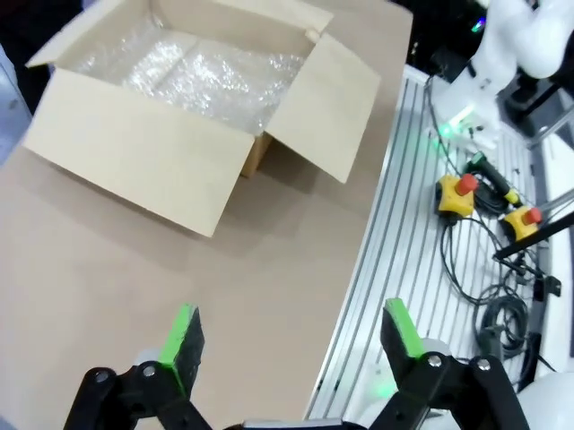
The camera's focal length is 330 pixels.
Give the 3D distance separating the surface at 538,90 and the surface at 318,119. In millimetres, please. approx. 2826 millimetres
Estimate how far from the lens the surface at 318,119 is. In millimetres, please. approx. 403 millimetres
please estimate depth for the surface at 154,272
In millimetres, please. approx. 387 millimetres
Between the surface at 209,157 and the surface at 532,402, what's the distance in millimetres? approx. 590 millimetres
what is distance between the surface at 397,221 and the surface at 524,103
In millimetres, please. approx. 2401 millimetres
